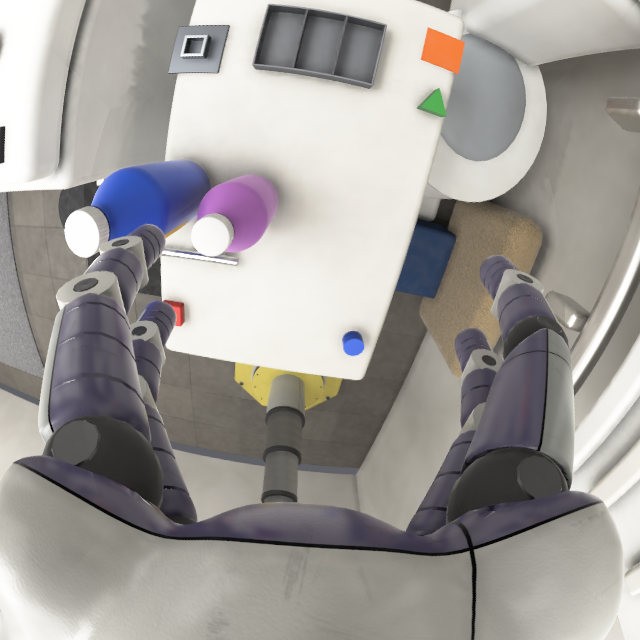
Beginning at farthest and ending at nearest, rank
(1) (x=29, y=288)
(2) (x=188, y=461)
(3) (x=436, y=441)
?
(2) (x=188, y=461) → (1) (x=29, y=288) → (3) (x=436, y=441)

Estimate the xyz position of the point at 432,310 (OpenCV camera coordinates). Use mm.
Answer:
(457, -39, 1211)

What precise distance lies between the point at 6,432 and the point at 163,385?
1729mm

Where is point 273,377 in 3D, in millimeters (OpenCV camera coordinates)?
(-220, 272, 1447)

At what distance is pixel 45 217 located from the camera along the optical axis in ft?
3.685

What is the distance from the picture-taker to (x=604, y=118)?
46.1 centimetres

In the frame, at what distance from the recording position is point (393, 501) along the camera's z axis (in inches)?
57.78

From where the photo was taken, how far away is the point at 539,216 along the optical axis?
784mm

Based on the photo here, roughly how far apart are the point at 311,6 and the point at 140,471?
51.1 cm

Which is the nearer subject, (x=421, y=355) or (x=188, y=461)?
(x=421, y=355)

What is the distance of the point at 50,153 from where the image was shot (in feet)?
1.017

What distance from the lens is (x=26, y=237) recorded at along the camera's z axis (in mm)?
1160

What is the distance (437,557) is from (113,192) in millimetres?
322

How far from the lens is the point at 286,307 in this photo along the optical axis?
1.680 feet

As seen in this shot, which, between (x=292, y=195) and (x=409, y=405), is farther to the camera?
(x=409, y=405)

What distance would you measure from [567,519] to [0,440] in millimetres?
3111

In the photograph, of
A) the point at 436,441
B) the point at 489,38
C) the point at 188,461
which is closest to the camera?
the point at 489,38

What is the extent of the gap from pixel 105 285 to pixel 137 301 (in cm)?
155.1

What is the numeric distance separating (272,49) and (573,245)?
847 millimetres

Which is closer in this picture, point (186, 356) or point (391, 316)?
point (391, 316)

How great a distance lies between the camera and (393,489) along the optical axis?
150.9 cm

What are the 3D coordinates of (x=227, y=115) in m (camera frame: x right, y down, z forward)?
(-0.128, -0.284, 0.355)

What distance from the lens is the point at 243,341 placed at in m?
0.545
